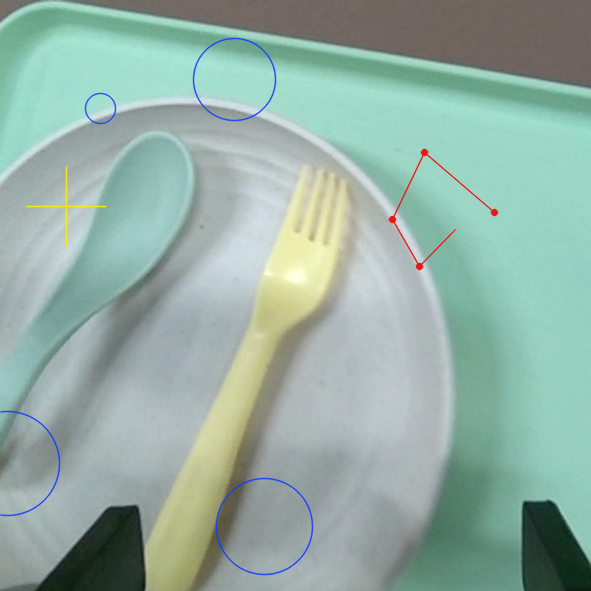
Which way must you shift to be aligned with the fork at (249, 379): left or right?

Left.

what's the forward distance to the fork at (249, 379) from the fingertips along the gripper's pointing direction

0.06 metres.

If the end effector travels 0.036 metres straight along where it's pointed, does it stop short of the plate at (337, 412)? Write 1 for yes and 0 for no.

1

